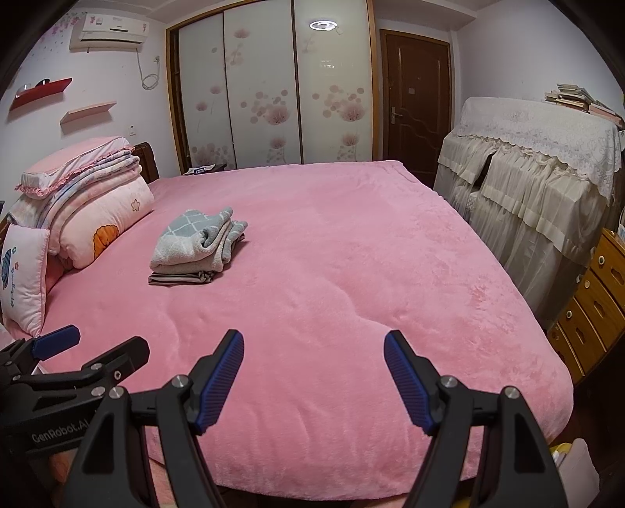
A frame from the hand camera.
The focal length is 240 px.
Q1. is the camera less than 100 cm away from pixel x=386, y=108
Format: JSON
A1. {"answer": false}

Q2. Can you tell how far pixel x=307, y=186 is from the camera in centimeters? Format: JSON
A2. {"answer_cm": 112.9}

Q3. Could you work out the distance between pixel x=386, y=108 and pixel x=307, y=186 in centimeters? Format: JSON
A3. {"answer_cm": 209.3}

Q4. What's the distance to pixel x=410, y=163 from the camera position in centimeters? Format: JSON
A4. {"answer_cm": 268.3}

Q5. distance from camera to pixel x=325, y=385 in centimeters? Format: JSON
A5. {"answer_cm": 32.5}

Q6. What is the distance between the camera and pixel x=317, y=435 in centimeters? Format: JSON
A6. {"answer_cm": 26.4}

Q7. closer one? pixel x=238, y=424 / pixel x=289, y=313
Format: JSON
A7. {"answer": "pixel x=238, y=424"}

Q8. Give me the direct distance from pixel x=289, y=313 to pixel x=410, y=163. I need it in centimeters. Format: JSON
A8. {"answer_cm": 296.2}

